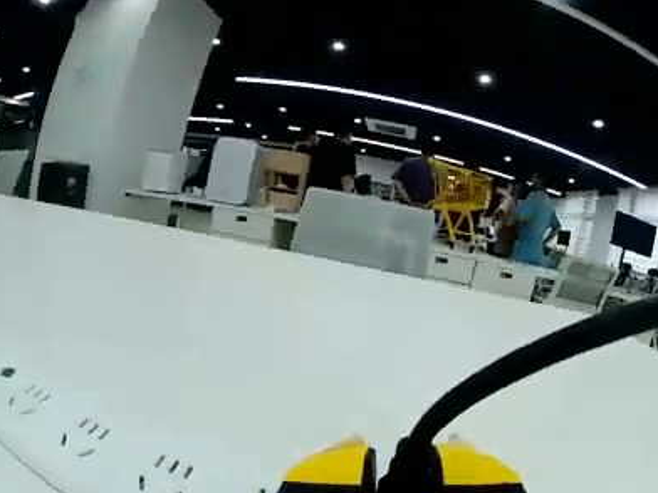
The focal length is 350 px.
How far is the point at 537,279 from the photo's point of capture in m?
1.944

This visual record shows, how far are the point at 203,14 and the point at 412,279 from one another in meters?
3.175

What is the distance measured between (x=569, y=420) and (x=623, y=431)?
0.051 meters

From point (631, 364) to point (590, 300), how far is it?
6.524 ft

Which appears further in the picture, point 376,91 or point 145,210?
point 376,91

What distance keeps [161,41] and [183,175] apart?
45.13 inches

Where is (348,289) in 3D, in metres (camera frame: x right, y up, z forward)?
(0.027, -0.061, 0.500)

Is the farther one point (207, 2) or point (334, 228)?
point (207, 2)

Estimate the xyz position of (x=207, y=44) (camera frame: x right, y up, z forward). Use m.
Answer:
(-1.237, 1.907, 2.842)

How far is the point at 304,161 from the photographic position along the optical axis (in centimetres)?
289.4

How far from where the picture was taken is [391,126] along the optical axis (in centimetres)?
511.6

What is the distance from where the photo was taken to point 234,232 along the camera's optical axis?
2.068 m

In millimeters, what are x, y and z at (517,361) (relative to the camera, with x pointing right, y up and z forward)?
(43, -26, 70)

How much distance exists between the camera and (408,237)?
1192 mm

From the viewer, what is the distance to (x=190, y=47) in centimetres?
262.4

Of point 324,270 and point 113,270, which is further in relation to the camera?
point 324,270

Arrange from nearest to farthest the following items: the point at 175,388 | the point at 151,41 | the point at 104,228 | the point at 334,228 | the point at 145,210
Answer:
the point at 175,388, the point at 104,228, the point at 334,228, the point at 151,41, the point at 145,210

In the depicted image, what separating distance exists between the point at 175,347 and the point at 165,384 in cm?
4.8

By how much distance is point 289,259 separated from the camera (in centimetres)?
66.1

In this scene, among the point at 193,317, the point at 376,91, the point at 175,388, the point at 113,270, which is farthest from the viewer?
the point at 376,91

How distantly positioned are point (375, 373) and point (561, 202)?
6.605 meters

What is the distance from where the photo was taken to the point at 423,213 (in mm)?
1192

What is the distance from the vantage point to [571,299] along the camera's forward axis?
187.4cm
